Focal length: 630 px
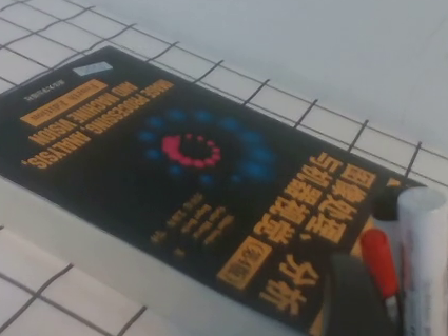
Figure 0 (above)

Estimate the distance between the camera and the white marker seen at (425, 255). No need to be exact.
20 centimetres or so.
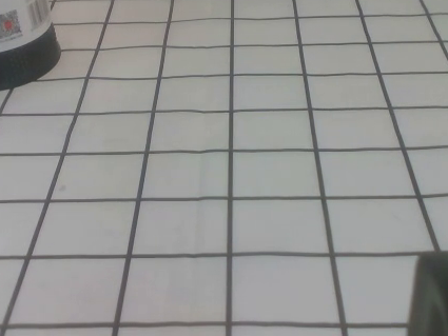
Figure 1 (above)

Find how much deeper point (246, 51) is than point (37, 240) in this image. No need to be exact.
Around 13 centimetres deeper.
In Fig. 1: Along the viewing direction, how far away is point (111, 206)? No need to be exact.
Roughly 33 centimetres.
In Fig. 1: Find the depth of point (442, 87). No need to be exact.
Roughly 40 centimetres from the viewpoint.
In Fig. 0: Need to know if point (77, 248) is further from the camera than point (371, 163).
no
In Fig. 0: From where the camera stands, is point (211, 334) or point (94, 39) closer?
Point (211, 334) sits closer.
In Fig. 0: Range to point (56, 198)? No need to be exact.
Depth: 34 centimetres.
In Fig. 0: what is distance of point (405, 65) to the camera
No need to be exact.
Roughly 53 centimetres from the viewpoint.
